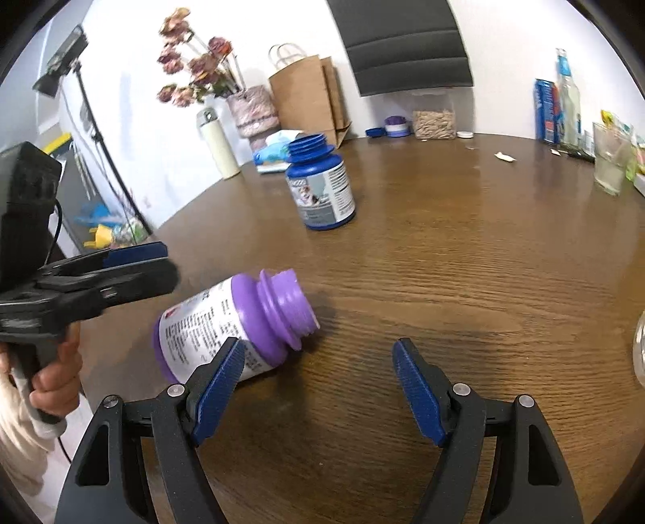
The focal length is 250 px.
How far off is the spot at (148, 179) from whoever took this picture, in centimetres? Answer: Around 120.4 centimetres.
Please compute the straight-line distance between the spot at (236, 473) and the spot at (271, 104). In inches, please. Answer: Around 31.0 inches.
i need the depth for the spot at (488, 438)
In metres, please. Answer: Around 0.083 metres.
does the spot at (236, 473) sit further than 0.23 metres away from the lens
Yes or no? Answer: No.
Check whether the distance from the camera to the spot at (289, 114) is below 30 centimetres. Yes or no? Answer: No.
